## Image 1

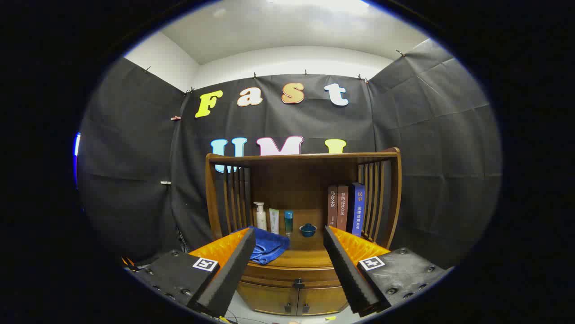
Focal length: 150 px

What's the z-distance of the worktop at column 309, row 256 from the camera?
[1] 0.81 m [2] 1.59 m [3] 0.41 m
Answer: 3
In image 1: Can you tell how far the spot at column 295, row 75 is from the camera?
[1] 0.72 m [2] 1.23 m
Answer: 2
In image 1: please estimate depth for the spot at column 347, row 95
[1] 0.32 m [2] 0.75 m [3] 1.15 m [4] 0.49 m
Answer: 3
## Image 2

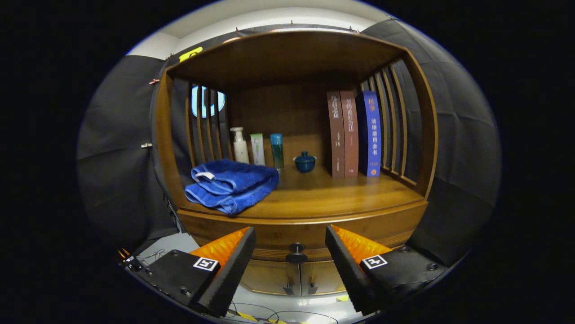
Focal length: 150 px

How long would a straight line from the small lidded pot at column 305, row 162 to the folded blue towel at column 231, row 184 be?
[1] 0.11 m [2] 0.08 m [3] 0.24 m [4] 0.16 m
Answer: 3
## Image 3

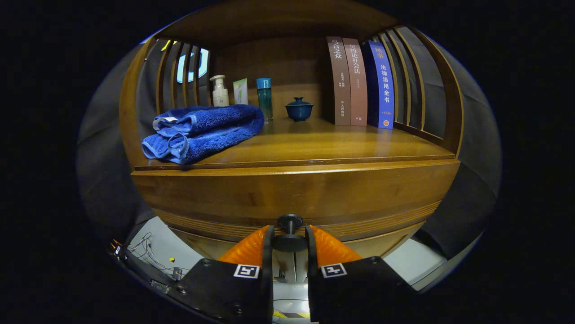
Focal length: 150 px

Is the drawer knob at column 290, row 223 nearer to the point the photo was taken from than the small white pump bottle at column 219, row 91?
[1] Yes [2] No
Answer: 1
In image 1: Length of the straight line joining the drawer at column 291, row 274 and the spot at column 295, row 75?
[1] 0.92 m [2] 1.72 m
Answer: 2
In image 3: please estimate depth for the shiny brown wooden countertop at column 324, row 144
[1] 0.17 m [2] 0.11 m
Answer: 1
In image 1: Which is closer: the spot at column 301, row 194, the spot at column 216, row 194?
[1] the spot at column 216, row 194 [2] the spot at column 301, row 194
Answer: 1
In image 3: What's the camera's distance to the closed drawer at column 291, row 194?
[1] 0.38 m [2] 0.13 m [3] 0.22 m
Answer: 2
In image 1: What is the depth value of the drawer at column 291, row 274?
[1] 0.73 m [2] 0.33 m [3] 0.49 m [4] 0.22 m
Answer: 2
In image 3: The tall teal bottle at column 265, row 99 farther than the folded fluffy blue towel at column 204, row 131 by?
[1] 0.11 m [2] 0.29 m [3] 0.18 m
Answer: 3
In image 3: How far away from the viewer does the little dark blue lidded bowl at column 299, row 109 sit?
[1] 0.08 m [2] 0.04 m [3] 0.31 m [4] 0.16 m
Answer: 3
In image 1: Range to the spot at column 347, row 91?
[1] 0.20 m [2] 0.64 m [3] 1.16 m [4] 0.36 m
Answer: 3
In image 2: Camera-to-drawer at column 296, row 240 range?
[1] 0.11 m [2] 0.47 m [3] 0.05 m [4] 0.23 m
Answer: 4
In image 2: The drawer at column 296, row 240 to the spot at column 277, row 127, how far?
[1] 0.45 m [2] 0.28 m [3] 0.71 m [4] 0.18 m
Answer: 1
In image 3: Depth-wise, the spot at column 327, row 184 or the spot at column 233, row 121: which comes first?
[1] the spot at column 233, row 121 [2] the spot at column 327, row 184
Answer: 2
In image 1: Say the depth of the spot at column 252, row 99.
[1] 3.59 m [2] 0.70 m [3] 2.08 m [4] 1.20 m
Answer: 4
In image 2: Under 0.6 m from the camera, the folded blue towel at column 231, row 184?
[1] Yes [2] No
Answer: 1
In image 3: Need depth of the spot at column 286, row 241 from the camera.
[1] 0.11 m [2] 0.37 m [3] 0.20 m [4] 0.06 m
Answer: 1
